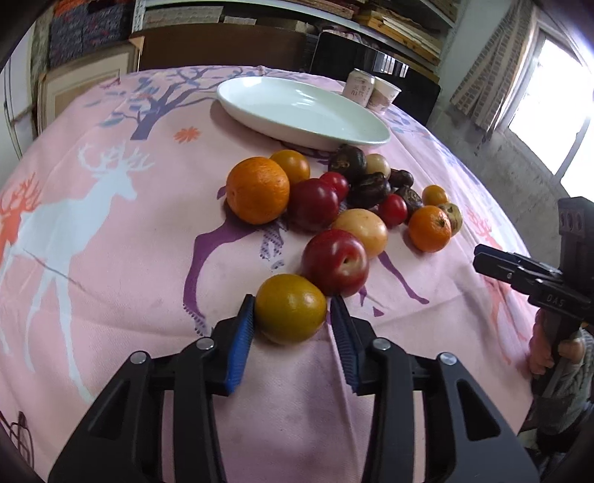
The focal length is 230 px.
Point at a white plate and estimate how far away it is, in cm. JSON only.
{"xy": [291, 111], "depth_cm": 30.7}
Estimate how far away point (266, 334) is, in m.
0.11
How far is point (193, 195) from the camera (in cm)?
16.6
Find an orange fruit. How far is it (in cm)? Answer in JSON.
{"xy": [256, 183], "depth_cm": 13.9}
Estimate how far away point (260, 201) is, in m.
0.14
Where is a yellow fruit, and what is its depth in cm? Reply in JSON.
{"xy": [289, 309], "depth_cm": 10.0}
